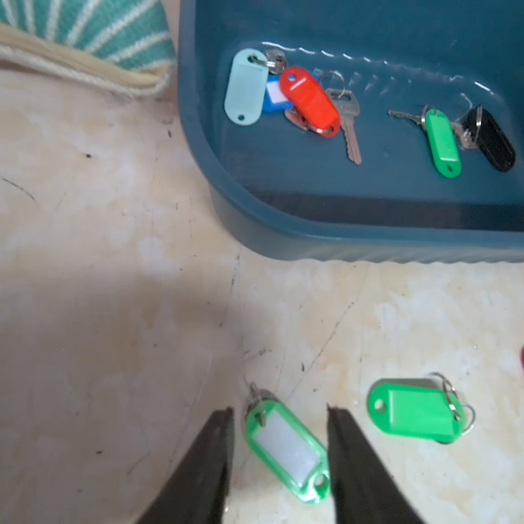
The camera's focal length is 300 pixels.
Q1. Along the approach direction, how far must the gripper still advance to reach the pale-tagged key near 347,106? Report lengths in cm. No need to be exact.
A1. About 16 cm.

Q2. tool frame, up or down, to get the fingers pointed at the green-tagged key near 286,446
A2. Down.

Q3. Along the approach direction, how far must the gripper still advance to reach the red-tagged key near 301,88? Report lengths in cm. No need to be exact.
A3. About 15 cm.

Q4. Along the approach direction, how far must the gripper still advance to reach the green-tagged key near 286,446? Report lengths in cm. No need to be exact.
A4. About 2 cm.

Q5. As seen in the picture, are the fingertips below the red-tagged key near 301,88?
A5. Yes.

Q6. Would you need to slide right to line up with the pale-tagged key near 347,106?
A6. Yes.

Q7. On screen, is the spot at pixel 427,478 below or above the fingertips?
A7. Below.

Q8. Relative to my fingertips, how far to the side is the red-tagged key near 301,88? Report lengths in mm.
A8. 14 mm to the right.

